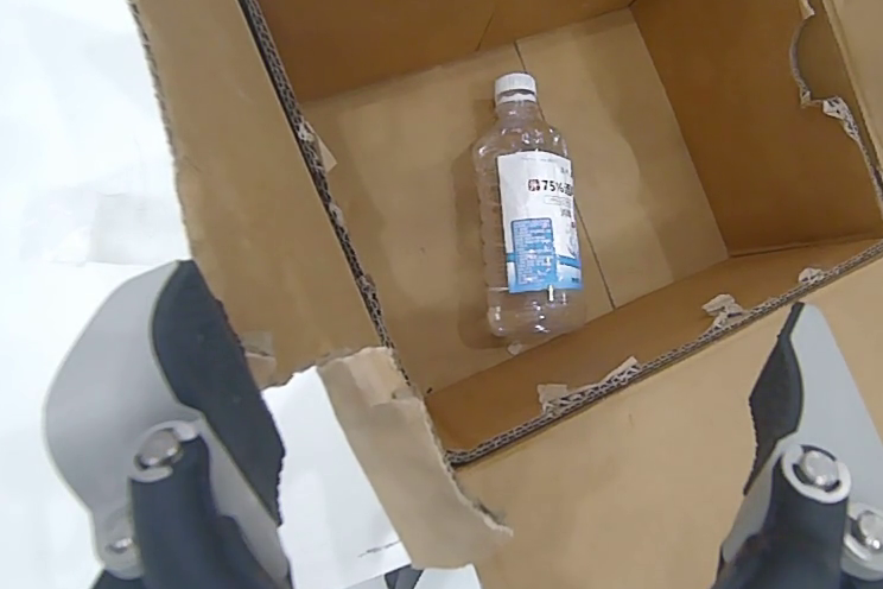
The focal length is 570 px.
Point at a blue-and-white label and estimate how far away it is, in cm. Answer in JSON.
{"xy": [535, 182], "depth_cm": 36.8}
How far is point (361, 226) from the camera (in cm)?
39.7
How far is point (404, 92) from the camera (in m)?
0.411
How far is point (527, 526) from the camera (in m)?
0.241
